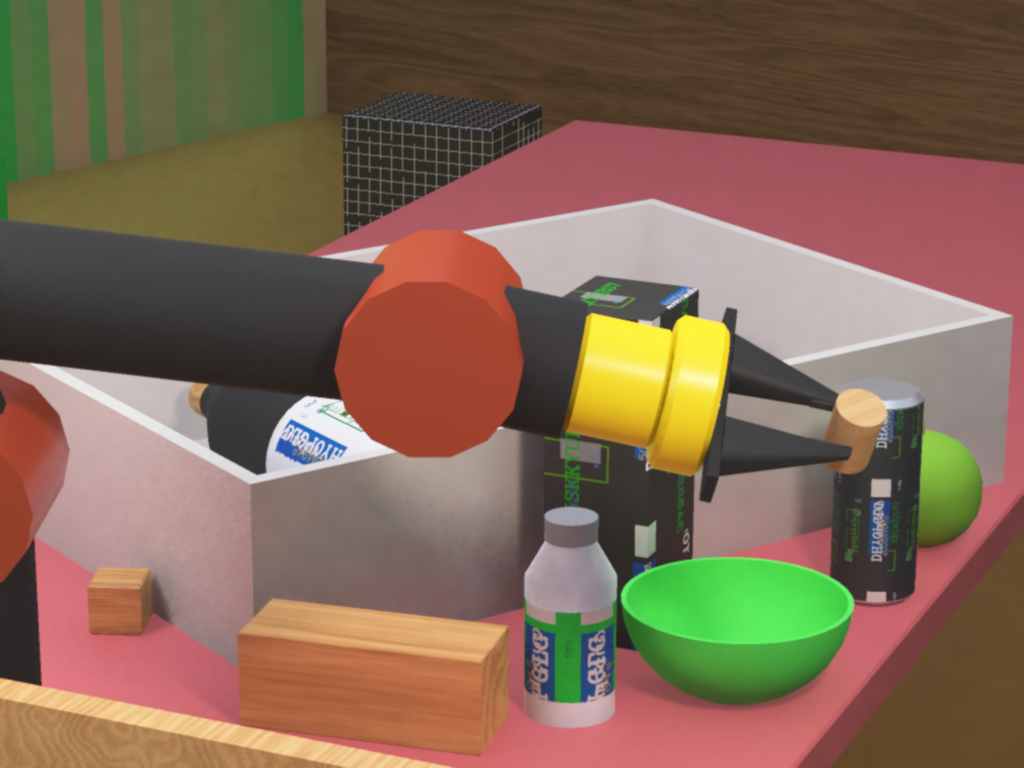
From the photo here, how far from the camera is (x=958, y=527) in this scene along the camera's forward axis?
1.865 meters

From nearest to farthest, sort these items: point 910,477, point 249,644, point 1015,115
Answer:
point 249,644 → point 910,477 → point 1015,115

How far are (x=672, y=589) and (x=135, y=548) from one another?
1.099 feet

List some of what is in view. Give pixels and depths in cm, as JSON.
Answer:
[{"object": "bowl", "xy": [736, 615], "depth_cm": 172.1}, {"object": "can", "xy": [881, 504], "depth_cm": 176.8}]

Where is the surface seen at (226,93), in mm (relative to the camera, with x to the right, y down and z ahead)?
(-589, -599, 5984)

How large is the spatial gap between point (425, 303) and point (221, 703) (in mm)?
370

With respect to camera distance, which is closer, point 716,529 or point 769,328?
point 716,529

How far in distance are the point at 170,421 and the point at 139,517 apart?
0.986 ft

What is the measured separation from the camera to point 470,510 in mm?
1746

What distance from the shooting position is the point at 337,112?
619.8 centimetres

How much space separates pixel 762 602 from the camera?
1.720 metres

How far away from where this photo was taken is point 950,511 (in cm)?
185.4

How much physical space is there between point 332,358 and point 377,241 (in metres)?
1.229

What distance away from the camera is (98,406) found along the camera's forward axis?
179.3cm

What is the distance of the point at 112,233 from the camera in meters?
1.434

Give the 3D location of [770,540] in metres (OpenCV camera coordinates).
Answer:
(0.169, 0.102, 1.898)

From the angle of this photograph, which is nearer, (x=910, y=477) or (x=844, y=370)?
(x=910, y=477)

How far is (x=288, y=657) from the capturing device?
1599mm
